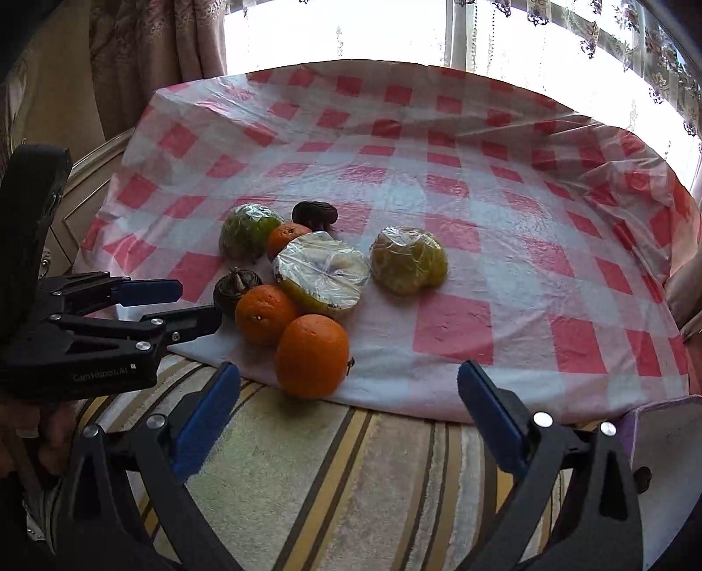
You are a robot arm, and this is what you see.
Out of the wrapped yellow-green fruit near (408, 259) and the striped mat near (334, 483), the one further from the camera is the wrapped yellow-green fruit.
